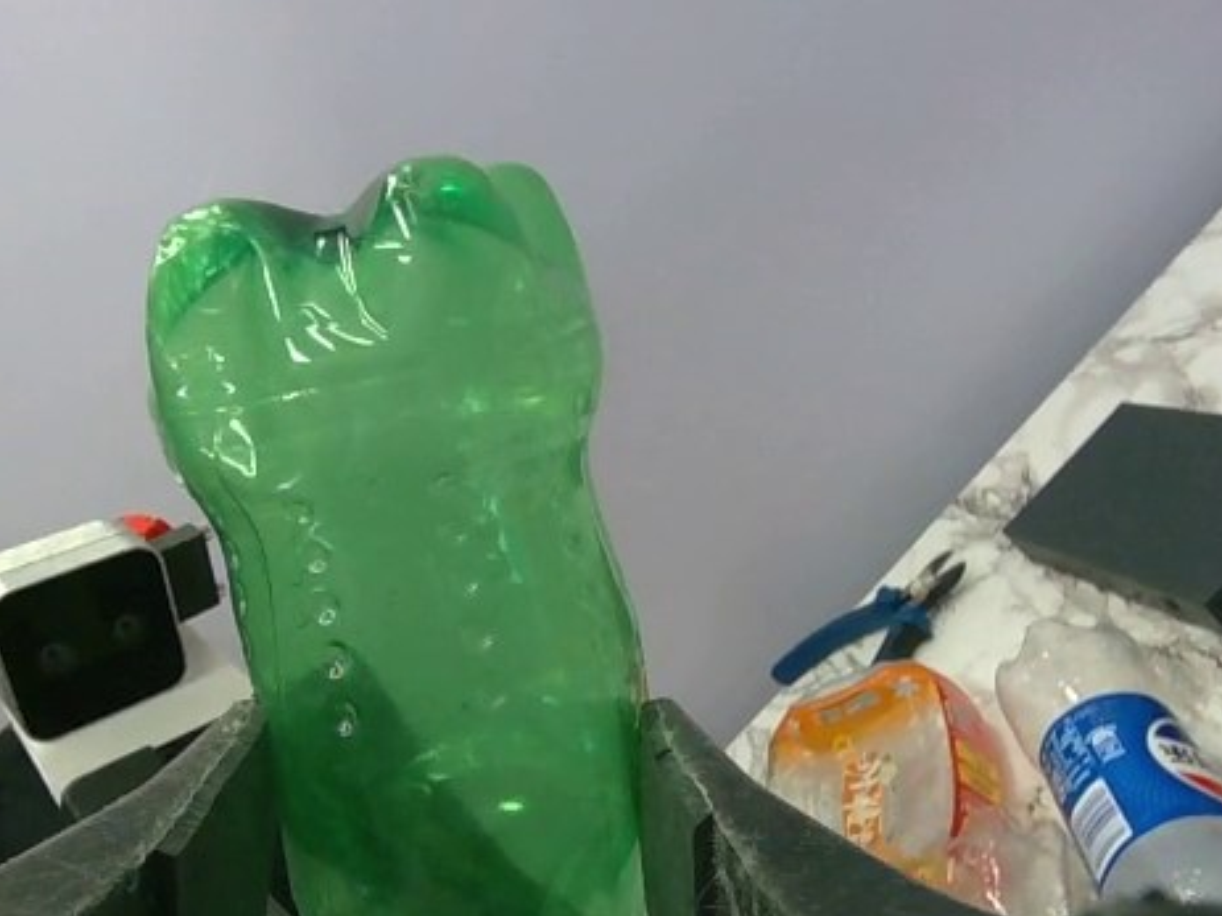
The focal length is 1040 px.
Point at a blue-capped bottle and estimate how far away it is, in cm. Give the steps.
Position in the image: (1157, 822)
Opposite edges: (1067, 819), (1192, 741)
Span in pixels = sqrt((1192 - 1067)**2 + (819 - 741)**2) = 147 px
True span ~ 5.5 cm
Depth = focal length * true span / span in pixels = 1040 * 5.5 / 147 = 38.9 cm
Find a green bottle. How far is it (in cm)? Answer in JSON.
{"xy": [378, 370], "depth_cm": 13.1}
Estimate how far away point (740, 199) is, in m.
0.688
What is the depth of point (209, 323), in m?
0.131
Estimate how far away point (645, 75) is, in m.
0.662
